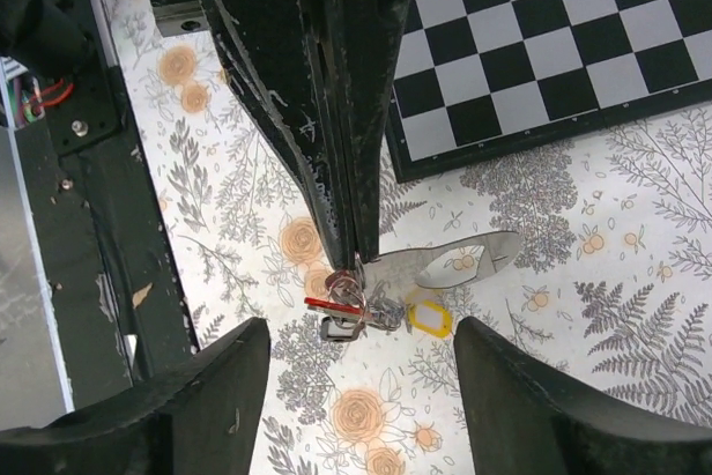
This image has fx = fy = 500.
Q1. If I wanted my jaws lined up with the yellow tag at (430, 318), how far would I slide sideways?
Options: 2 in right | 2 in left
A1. 2 in right

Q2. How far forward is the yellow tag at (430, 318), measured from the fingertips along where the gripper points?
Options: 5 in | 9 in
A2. 5 in

